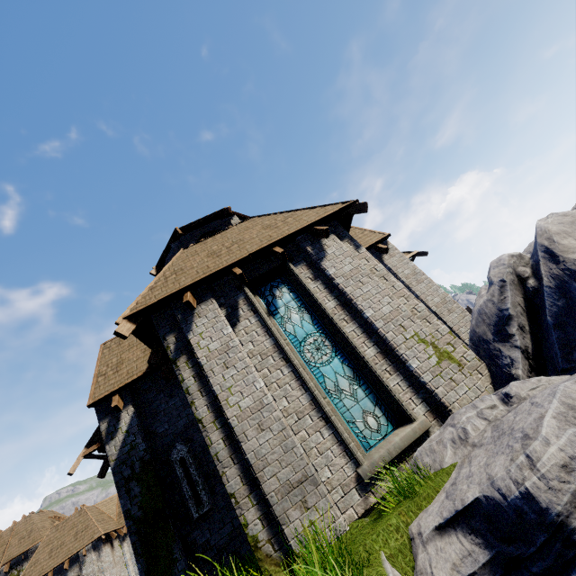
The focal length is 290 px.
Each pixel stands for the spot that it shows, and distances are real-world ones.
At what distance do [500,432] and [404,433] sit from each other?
1852 mm

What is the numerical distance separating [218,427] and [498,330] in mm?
6414

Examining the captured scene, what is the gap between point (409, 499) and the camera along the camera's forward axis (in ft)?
14.6

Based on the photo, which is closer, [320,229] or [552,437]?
[552,437]

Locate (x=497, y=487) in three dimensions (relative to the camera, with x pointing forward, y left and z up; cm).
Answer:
(339, -246, -234)

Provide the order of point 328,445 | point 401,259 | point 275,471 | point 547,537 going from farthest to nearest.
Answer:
point 401,259 → point 328,445 → point 275,471 → point 547,537

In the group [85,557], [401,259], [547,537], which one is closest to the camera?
[547,537]

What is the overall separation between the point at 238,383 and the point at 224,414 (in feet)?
2.14

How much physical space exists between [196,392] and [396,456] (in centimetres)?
428

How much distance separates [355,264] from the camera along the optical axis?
776cm

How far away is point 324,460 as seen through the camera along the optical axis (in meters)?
5.59

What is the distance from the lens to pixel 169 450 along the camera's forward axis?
838 cm

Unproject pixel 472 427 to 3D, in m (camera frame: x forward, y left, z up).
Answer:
(4.79, -3.06, -2.31)

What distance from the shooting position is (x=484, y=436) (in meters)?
4.47

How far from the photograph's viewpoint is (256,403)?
5.96 m

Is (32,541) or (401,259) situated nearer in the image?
(401,259)

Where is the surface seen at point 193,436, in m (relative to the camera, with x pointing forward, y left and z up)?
(8.55, 2.82, -4.40)

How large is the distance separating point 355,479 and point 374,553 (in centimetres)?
145

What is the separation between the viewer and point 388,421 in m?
6.08

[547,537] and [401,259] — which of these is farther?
[401,259]

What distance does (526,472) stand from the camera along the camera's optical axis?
323 cm

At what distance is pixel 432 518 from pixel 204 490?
6.23 m

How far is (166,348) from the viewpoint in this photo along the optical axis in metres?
6.88
